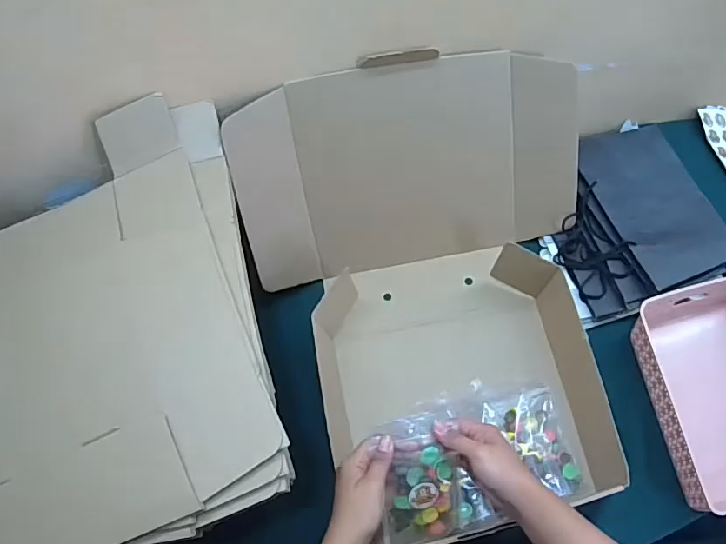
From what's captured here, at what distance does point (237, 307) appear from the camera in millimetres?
517

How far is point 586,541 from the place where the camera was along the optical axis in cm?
41.3

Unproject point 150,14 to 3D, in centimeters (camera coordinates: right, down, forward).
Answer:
(-27.1, -31.3, 56.5)

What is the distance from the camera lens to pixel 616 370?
27.09 inches

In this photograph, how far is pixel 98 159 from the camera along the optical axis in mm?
673

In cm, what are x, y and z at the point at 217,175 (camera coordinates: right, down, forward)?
(-17.5, -11.4, 61.1)

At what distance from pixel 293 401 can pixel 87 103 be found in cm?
50.0

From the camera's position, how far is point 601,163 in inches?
32.60

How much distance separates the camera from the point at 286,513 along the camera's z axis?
2.135 feet

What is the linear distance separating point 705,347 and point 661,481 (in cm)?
20.7

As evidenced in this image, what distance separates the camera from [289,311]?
2.562 ft

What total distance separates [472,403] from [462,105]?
39.9cm

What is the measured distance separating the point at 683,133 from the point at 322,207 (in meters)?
0.696

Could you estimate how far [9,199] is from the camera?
25.80 inches

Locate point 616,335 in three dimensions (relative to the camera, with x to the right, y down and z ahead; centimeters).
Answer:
(36.9, 9.2, 71.4)

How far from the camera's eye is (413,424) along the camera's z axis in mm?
547
